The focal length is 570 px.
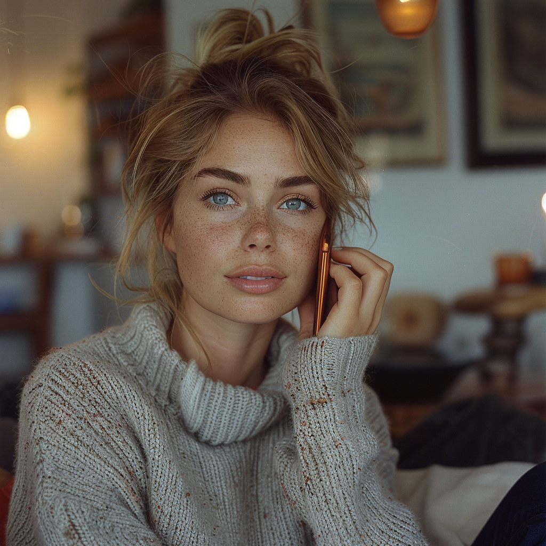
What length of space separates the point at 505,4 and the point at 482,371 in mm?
1939

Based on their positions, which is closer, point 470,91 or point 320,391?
point 320,391

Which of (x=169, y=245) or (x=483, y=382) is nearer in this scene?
(x=169, y=245)

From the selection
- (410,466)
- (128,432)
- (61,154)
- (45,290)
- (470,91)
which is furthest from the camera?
(470,91)

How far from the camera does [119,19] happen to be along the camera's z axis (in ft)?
7.77

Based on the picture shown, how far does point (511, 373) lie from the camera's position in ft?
8.95

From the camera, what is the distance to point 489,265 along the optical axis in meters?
2.94

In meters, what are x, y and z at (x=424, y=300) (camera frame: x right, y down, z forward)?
(0.78, 0.14, 2.97)

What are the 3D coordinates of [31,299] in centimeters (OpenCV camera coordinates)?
(-85, 10, 203)

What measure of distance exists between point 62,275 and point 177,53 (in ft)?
5.20

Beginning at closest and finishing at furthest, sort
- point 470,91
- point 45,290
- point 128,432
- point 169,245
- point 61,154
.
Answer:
point 128,432 → point 169,245 → point 45,290 → point 61,154 → point 470,91

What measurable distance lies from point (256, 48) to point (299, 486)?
25.6 inches

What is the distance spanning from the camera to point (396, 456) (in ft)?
3.29

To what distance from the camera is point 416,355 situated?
2771 millimetres

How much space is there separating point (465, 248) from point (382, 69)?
3.38ft

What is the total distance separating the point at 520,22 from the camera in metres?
3.08

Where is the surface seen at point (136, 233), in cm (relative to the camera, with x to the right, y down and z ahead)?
(-21, -6, 90)

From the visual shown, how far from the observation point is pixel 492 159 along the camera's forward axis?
314 cm

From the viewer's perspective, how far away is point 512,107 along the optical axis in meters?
3.13

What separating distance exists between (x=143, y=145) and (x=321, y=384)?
1.42 feet

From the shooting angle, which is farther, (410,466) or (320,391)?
(410,466)

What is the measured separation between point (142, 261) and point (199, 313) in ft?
0.51

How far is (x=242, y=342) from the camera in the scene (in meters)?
0.95
